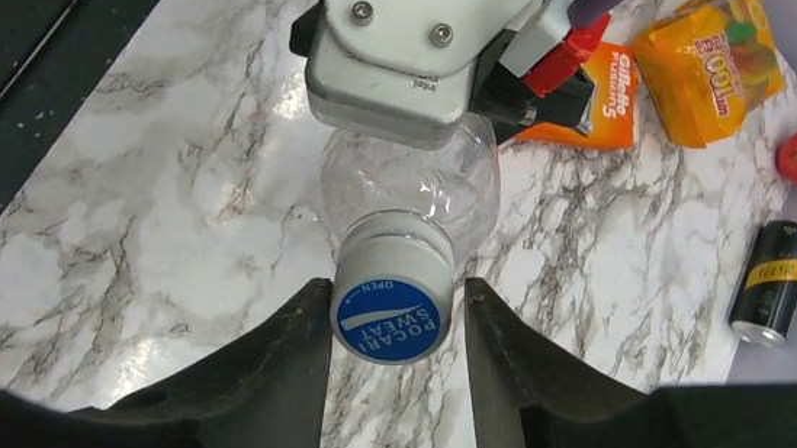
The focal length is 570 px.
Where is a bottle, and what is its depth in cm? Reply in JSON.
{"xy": [408, 210], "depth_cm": 15.7}
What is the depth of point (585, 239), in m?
0.560
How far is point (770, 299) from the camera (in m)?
0.648
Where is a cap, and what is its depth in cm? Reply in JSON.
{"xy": [395, 268], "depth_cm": 13.3}
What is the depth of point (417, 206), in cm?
16.7
